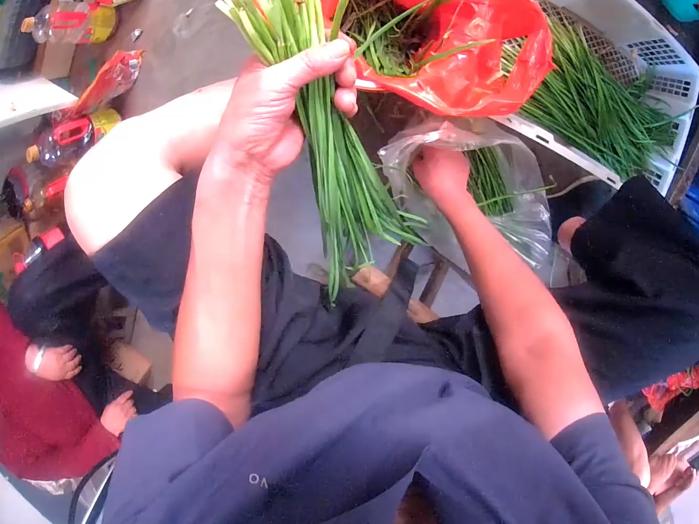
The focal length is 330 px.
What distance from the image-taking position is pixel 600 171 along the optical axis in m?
0.408

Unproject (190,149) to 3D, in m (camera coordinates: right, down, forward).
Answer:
(-0.161, -0.111, 0.284)

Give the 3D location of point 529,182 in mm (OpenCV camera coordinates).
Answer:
(305, -133, 477)

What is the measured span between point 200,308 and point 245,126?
147mm

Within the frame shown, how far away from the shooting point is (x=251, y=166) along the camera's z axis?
0.217 metres

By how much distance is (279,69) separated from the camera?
18.0cm

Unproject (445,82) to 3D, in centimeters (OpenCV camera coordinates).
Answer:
(10.6, -19.8, 30.8)

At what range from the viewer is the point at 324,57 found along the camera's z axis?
18.3cm

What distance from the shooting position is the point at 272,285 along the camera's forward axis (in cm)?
32.2

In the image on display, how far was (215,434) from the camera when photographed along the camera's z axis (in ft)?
0.678

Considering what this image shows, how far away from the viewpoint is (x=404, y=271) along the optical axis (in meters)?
0.432

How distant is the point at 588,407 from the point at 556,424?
0.033 m

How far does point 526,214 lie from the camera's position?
0.496 meters

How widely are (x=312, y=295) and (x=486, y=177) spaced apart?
0.371 m

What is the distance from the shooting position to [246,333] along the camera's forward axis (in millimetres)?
275
